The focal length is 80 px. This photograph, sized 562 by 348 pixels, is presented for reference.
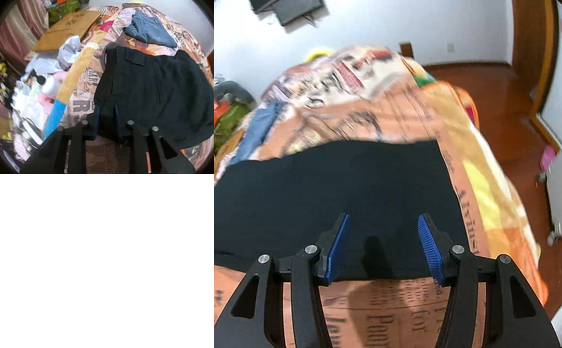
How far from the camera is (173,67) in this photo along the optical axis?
13.9 centimetres

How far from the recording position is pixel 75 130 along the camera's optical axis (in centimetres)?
6.4

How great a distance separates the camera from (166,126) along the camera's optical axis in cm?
9.5

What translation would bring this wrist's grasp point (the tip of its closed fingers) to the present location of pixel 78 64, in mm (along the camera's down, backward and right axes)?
(-78, -22, -58)

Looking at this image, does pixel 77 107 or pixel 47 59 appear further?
pixel 47 59

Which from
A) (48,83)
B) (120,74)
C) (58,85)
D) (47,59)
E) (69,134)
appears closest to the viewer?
(69,134)

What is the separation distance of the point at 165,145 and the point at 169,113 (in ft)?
0.27

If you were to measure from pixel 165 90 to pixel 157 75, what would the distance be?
0.04 meters

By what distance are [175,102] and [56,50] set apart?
17.73 inches

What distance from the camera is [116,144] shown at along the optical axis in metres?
0.10

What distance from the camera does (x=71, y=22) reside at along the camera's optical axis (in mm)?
378

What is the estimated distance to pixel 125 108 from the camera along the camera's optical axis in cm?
11.2

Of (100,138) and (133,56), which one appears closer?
(100,138)

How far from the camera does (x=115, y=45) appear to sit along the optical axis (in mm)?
192

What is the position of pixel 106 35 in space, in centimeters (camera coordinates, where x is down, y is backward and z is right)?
(-13.9, -19.3, -0.2)

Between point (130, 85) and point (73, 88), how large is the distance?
0.317 ft

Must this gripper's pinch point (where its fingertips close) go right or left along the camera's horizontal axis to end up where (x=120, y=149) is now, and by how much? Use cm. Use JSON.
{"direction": "right", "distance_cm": 2.0}

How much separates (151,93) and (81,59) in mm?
147

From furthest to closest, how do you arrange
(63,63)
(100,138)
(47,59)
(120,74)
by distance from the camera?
(47,59) > (63,63) > (120,74) > (100,138)

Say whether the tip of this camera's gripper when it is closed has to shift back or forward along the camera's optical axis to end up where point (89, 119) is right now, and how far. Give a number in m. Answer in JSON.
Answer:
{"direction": "back", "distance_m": 0.046}

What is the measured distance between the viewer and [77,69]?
14.8 cm

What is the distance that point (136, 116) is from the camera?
107mm

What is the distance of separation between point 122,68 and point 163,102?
93 millimetres

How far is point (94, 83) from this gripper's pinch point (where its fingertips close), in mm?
50

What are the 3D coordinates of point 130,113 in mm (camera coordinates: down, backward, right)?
(38, -109, 33)

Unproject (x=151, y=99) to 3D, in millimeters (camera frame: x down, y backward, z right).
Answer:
(21, -120, 72)

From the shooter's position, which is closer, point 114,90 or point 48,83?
point 114,90
